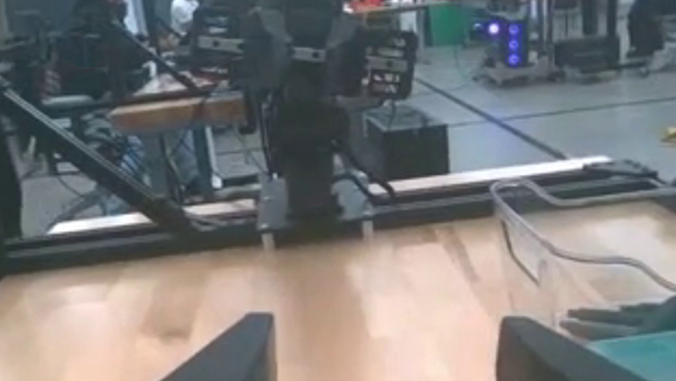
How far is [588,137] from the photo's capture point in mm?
3763

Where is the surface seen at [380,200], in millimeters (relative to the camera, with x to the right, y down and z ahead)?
(47, 12, 801)

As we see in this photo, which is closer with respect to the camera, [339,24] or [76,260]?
[339,24]

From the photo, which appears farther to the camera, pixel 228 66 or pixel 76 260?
pixel 76 260

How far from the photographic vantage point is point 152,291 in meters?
0.663

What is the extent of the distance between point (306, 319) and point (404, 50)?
0.242m

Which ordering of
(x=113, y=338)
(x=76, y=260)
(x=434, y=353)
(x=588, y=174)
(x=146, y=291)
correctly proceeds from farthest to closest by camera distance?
1. (x=588, y=174)
2. (x=76, y=260)
3. (x=146, y=291)
4. (x=113, y=338)
5. (x=434, y=353)

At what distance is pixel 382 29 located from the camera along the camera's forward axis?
0.603 meters

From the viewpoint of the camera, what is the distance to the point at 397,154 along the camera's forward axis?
2.620 m

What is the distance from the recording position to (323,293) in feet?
2.023

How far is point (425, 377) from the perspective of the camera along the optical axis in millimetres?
464

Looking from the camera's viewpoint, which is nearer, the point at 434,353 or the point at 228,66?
the point at 434,353

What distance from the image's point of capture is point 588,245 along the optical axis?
2.179 ft

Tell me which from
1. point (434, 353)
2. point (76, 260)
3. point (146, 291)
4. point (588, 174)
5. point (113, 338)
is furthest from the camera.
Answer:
point (588, 174)

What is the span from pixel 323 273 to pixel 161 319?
15.8 cm

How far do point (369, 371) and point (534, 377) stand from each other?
0.407 m

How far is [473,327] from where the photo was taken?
0.526m

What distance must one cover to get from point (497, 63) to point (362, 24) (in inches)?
173.32

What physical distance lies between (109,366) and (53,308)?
0.515ft

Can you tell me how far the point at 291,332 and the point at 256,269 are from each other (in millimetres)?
151

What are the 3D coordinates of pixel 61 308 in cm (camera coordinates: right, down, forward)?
(-26.2, 11.2, 64.5)

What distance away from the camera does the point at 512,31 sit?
15.573 feet

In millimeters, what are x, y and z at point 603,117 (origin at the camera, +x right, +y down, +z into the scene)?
(1512, -407, 4086)
